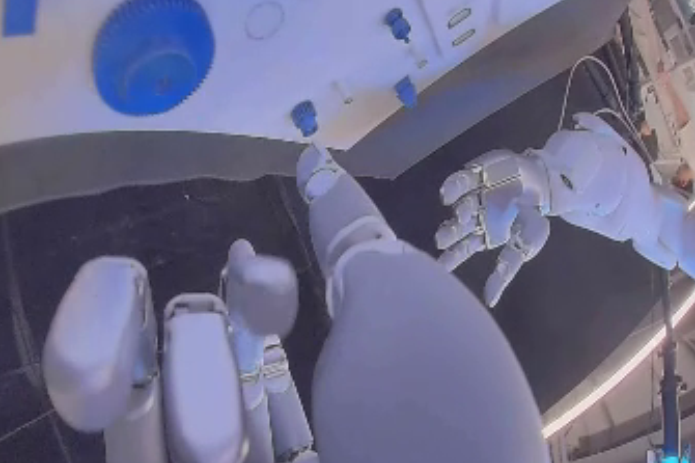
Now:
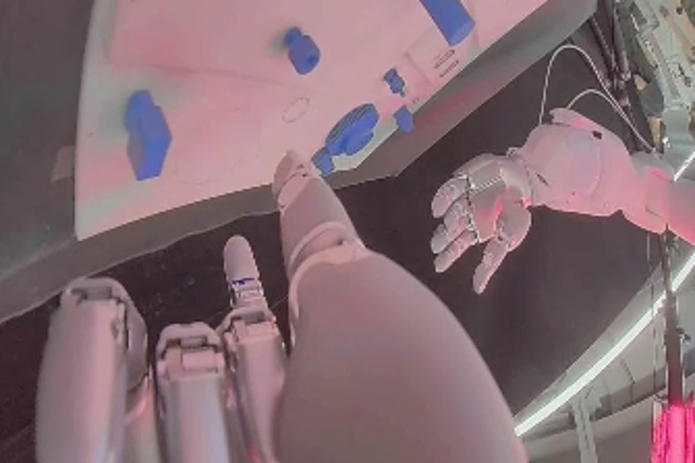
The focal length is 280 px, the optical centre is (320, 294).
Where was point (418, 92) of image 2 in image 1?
[425, 58]
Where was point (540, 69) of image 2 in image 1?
[555, 84]
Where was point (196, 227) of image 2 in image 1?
[140, 174]
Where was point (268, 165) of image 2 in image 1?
[231, 104]
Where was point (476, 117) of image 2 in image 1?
[481, 128]
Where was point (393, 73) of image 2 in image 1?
[397, 14]
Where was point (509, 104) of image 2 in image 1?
[517, 120]
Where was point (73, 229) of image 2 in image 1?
out of view
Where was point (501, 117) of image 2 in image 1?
[508, 132]
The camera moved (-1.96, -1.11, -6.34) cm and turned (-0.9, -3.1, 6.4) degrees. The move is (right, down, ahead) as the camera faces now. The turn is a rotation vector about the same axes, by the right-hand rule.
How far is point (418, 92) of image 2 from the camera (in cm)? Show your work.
Same point in image 1: (425, 58)
Lens distortion: too large to triangulate
Depth ≈ 29.9 cm
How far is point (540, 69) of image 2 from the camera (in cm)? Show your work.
Same point in image 1: (555, 84)
Lens distortion: too large to triangulate
Depth ≈ 53.0 cm
